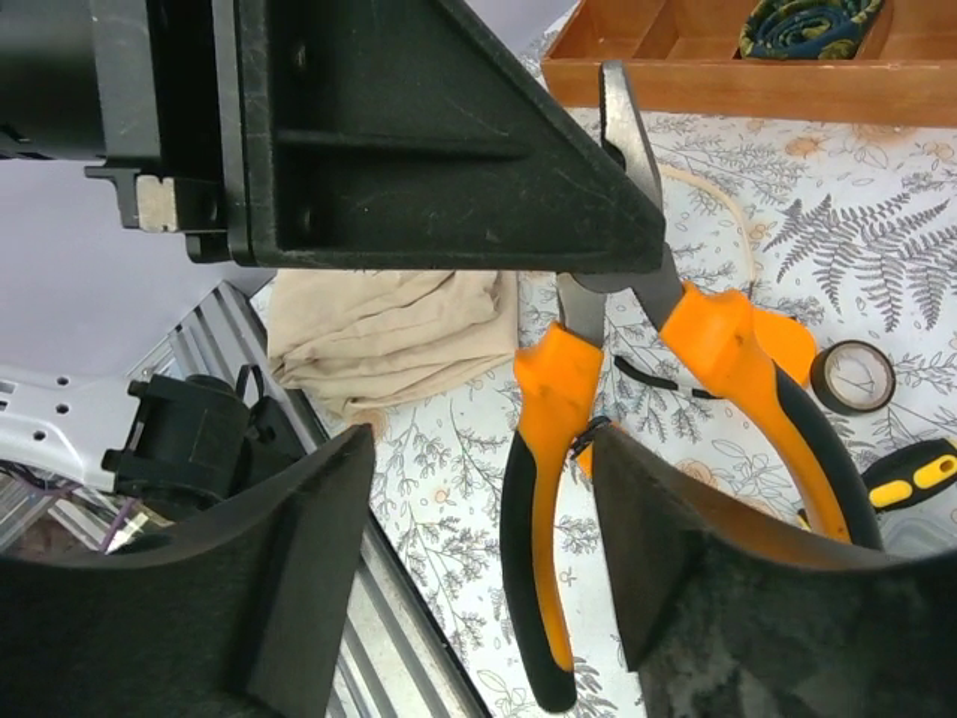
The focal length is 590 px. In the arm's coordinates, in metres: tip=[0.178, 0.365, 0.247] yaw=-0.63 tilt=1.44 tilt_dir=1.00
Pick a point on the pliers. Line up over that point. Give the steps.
Pliers: pixel (709, 332)
Where the gripper would land: (661, 598)
Offset right in the image ~ 0.060 m
Offset up in the image ~ 0.010 m
Image right, in the arm's axes = (cos(yaw), sin(yaw)) = (cos(-0.63), sin(-0.63)) = (0.808, -0.589)
Image up, in the arm's axes = (-sin(yaw), cos(yaw)) = (0.589, 0.808)
Move = offset right * image right + offset up * image up = 0.060 * (0.808, -0.589) + 0.010 * (0.589, 0.808) = (0.054, -0.027) m
Target = tip + move = (0.178, 0.365) + (0.054, -0.027) = (0.232, 0.338) m
Distance to move = sqrt(0.054**2 + (-0.027)**2) = 0.060 m
Lined up to begin with (within 0.02 m)? 0.060 >= 0.02, so no
